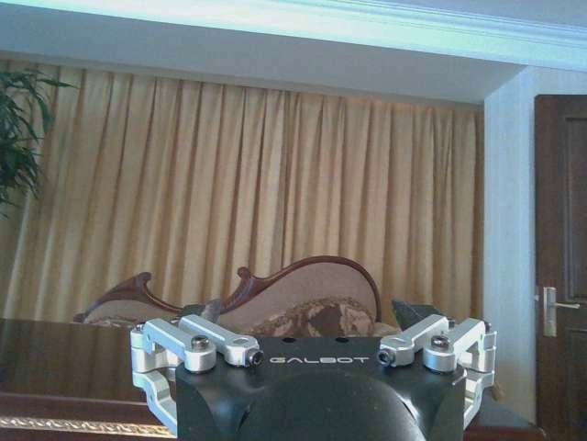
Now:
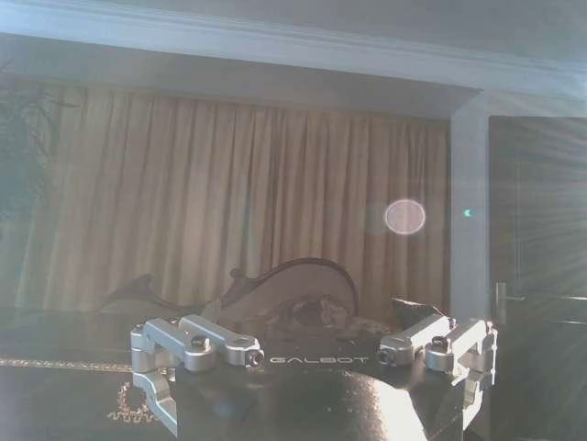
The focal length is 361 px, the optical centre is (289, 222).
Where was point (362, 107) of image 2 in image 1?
[385, 90]
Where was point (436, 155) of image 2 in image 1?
[464, 145]
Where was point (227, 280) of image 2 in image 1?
[234, 280]
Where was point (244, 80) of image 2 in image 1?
[254, 58]
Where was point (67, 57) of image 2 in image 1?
[59, 32]
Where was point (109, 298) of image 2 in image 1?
[103, 298]
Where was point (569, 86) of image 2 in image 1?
out of view
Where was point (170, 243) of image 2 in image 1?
[172, 238]
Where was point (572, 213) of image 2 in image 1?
out of view
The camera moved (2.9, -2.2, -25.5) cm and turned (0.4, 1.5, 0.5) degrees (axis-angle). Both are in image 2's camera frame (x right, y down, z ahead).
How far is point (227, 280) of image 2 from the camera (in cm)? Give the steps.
In image 1: (234, 280)
Lens distortion: small
With the camera's turn undone = (234, 280) rotated by (-0.4, -1.5, -0.5) degrees = (225, 283)
Disparity in y = 283 - 280 = 3 px, too small to triangulate
Estimated depth ≈ 275.2 cm
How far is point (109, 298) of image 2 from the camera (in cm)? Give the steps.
In image 1: (103, 298)
Lens distortion: small
With the camera's turn undone = (103, 298) rotated by (-0.4, -1.5, -0.5) degrees = (91, 303)
Disparity in x = 91 - 109 = -18 px
Pixels from centre = 91 - 289 = -198 px
Depth = (focal length × move right - pixels from centre × move ahead) / disparity = (361 × 2.9 - (-198) × (-25.5)) / (-18) = (1046.9 - 5049) / (-18) = -4002.1 / (-18) = 222.3 cm
